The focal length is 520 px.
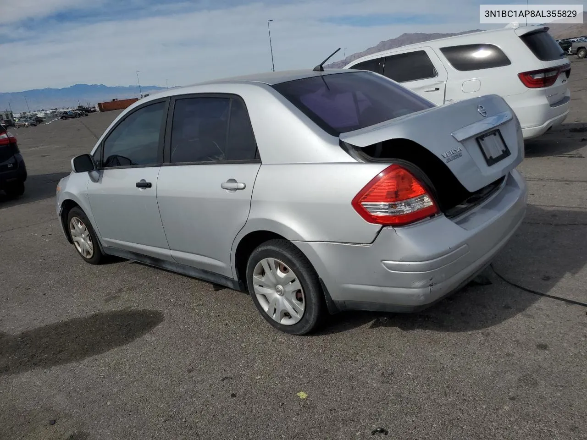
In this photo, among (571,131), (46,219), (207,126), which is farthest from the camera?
(571,131)

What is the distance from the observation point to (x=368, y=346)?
319 cm

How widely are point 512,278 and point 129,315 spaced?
9.71ft

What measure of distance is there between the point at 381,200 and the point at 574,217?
10.5 feet

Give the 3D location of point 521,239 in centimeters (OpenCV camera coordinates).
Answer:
(202, 17, 460)

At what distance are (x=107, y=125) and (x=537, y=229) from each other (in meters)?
34.4

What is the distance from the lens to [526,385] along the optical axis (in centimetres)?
262

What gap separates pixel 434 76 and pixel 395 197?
238 inches

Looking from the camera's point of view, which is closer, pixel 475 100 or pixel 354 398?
pixel 354 398

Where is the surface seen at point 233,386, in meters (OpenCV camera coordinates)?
(-0.34, 0.96, 2.97)

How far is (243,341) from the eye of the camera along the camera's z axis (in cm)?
347

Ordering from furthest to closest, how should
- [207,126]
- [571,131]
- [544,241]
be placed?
1. [571,131]
2. [544,241]
3. [207,126]

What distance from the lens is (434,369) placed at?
286 centimetres

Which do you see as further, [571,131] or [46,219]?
[571,131]

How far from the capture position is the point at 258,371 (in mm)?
3094

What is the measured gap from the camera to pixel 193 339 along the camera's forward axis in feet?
11.8

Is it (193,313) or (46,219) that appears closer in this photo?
(193,313)

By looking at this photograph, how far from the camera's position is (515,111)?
750 centimetres

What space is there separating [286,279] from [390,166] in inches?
40.0

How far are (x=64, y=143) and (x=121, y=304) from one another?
21.1m

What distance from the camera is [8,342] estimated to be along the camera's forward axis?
3.91 m

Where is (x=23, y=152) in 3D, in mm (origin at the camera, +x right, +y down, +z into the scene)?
(-10867, -2701, 20812)

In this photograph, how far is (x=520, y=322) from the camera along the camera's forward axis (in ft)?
10.6
